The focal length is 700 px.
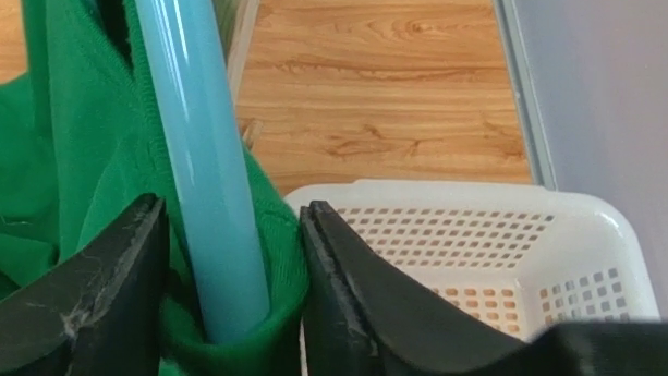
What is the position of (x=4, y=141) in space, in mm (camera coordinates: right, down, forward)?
(-252, -35, 509)

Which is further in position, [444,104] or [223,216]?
[444,104]

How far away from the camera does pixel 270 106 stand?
625 millimetres

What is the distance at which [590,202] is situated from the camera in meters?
0.543

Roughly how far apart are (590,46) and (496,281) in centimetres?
22.9

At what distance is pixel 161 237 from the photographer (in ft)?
0.401

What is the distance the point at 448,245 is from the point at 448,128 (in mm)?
140

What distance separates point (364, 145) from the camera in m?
0.633

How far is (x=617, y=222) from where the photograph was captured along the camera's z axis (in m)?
0.538

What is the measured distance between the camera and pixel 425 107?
0.662 metres

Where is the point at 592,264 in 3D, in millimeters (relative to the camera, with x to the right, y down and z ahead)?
(188, 55, 556)

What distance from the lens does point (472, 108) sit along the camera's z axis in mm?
674

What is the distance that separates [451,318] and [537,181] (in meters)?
0.620

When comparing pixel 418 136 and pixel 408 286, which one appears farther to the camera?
pixel 418 136

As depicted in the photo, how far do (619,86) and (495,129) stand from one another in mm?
109

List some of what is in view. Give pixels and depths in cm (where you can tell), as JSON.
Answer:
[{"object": "t-shirt", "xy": [37, 181], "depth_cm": 50.6}, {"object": "blue hanger", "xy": [178, 68]}]

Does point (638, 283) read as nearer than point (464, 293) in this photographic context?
Yes

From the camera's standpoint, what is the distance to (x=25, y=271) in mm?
490
